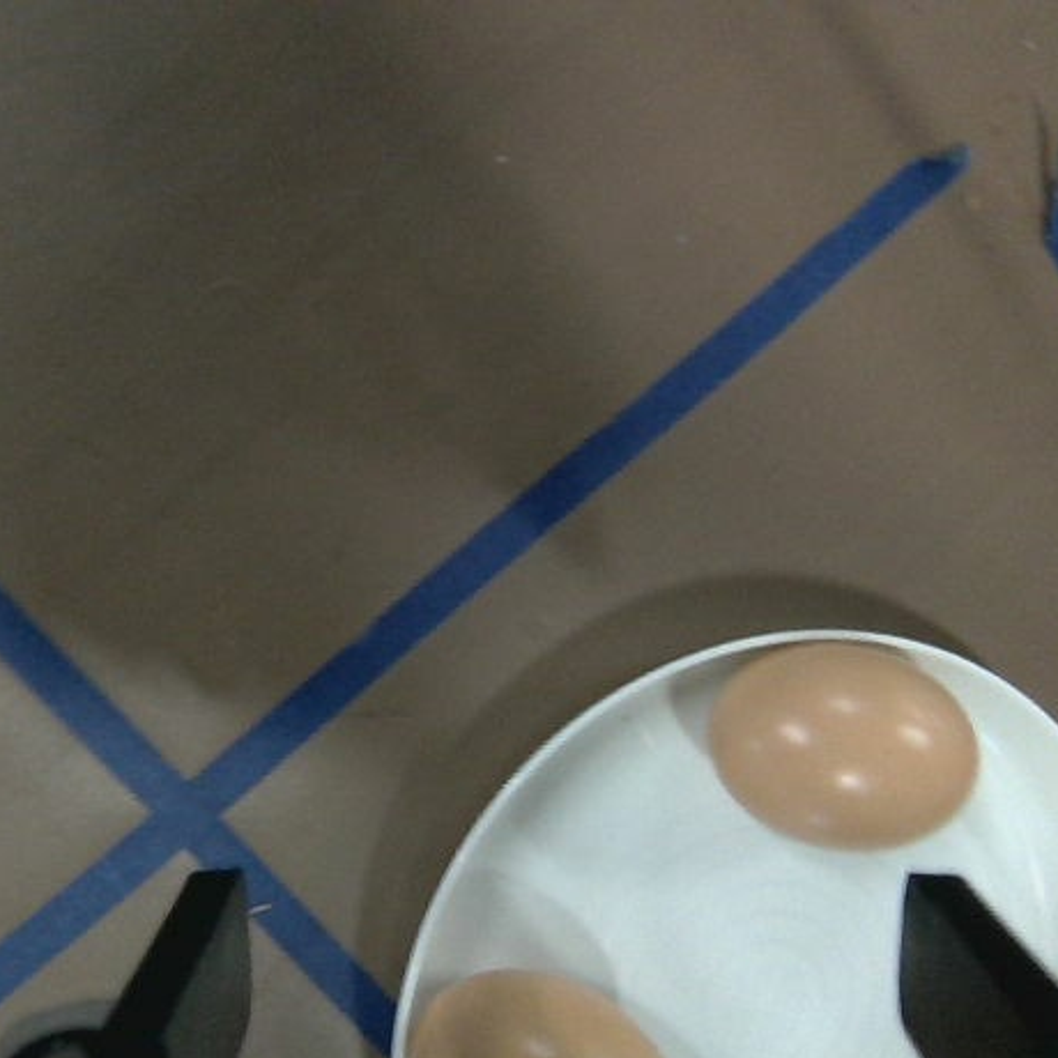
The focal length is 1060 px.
(1) Based on the photo, is the brown egg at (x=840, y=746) too wide to grip with fingers that open to 0.11m?
Solution: nope
(2) With respect to the round white plate at (x=617, y=872), is the brown egg on the right or the left as seen in the photo?
Solution: right
